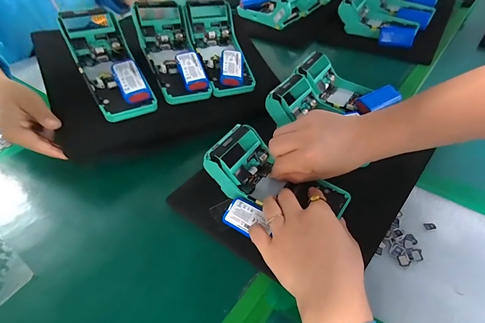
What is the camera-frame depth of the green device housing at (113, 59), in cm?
41.9
